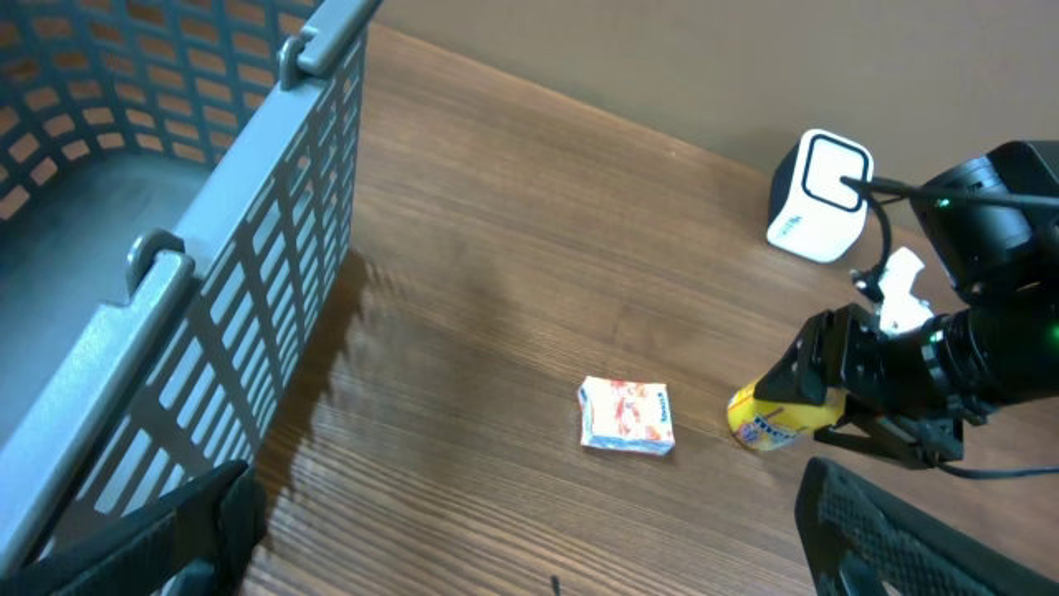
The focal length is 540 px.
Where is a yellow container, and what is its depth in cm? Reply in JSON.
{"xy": [766, 422], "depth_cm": 42.0}
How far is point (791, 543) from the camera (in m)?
0.429
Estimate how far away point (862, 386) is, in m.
0.324
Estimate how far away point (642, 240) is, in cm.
57.3
